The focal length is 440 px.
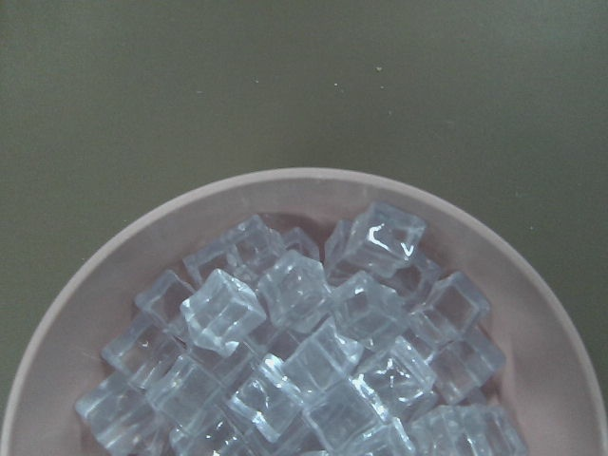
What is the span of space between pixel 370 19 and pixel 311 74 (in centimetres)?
4.5

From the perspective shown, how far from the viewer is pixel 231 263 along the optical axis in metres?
0.180

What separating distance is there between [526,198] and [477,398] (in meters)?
0.115

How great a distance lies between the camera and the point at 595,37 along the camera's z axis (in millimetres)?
243

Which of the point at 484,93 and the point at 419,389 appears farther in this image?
the point at 484,93

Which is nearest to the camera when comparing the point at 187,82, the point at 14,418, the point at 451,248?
the point at 14,418

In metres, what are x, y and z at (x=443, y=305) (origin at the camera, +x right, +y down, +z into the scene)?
(0.056, 0.030, 0.179)

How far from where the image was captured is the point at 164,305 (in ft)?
0.592

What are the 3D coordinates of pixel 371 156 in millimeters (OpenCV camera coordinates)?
(37, -41, 241)

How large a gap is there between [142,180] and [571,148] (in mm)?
235

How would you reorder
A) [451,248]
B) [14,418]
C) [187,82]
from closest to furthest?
[14,418] < [451,248] < [187,82]

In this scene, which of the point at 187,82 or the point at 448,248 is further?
the point at 187,82

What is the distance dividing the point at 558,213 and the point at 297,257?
0.157 metres

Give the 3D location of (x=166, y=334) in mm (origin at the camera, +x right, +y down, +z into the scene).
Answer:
(-56, 42, 179)

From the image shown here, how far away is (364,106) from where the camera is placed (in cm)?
24.1

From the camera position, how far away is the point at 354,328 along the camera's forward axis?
0.588ft

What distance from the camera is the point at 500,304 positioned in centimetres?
17.6

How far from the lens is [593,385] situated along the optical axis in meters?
0.158

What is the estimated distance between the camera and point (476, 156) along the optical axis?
24.2 cm

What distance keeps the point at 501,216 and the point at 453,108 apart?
64mm

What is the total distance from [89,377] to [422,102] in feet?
0.677

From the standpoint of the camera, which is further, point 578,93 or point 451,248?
point 578,93

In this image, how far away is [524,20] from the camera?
24.2 centimetres
